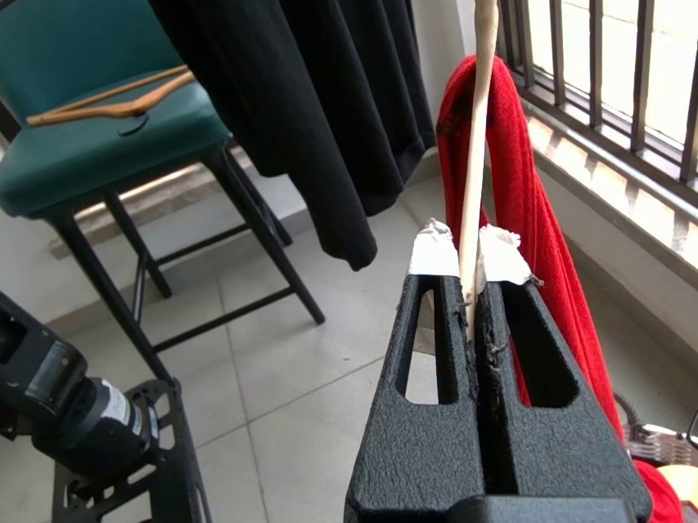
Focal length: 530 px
Distance of the green stool at (97,155) from the lens in inches? 39
So how far away from us is the spot at pixel (371,342) in this picture in inches? 51
Identify whichever of the spot at pixel (293,258) and the spot at pixel (110,33) lies farther from the camera. spot at pixel (293,258)
What's the range from the camera to the spot at pixel (294,257) in inches? 65
For this image, determine the depth of the spot at pixel (322,422). Answer in inches. 46
Which of the spot at pixel (280,64) or the spot at pixel (298,416) is the shorter distance from the camera? spot at pixel (280,64)
Not the pixel distance, the real one: how far is the green stool at (97,155) from the spot at pixel (293,258) in inches? 29
